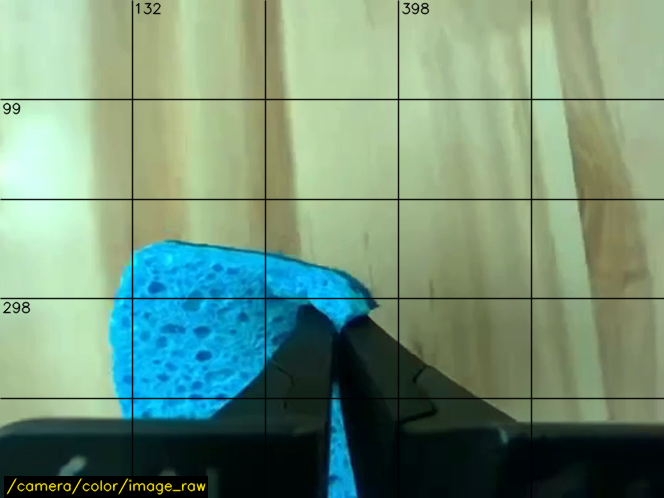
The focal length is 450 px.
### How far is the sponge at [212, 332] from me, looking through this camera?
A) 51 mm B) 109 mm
B

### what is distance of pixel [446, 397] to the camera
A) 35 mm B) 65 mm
B

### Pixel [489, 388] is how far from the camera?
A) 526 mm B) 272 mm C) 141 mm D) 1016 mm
C

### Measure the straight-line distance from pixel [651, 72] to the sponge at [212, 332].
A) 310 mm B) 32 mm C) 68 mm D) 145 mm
D

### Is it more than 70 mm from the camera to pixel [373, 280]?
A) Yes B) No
A

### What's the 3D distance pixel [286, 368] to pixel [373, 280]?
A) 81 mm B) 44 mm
A

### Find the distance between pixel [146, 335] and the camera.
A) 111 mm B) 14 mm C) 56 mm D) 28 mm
A

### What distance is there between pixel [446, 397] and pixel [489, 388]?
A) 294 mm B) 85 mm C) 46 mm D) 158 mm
B

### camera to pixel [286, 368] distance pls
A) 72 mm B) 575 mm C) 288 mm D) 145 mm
A

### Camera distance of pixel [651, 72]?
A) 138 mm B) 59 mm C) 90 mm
A

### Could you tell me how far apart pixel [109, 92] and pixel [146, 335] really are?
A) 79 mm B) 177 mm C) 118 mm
C

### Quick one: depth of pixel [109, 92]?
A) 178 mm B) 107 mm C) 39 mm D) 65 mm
A

